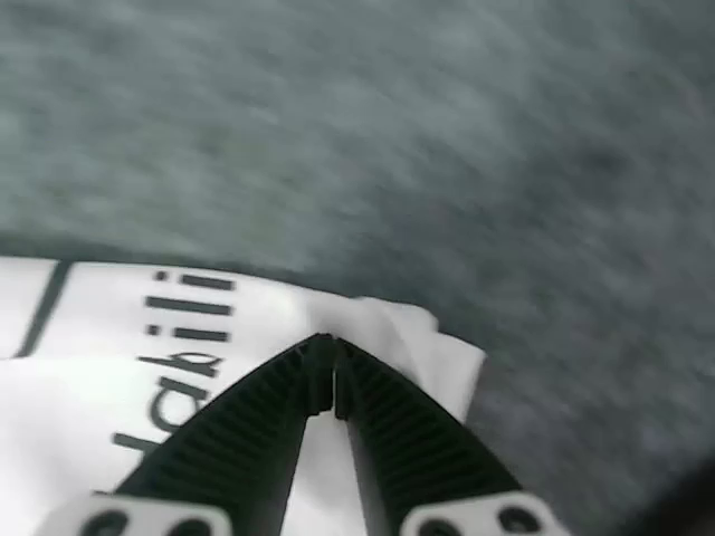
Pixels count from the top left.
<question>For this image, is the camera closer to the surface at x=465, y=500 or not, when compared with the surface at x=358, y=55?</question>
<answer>yes</answer>
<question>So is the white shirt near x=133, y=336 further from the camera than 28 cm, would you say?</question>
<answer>no</answer>
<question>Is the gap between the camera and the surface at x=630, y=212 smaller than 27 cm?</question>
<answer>yes</answer>
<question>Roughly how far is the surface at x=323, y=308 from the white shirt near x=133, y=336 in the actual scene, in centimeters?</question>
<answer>4.5 cm</answer>
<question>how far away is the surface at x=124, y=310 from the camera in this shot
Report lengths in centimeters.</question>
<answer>11.8 cm</answer>
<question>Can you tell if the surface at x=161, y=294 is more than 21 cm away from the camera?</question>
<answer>no</answer>
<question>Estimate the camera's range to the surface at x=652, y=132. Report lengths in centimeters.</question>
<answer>10.9 cm</answer>
